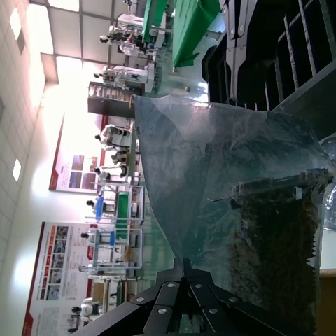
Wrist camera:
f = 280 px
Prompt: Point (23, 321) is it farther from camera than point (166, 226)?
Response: Yes.

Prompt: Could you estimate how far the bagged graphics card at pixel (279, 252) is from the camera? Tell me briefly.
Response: 0.2 metres or so.

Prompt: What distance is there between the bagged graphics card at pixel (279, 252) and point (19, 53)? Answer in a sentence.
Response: It's about 7.5 metres.

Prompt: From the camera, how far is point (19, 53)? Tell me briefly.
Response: 6.3 metres, roughly.

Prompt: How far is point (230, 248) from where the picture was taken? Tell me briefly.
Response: Roughly 0.2 metres.

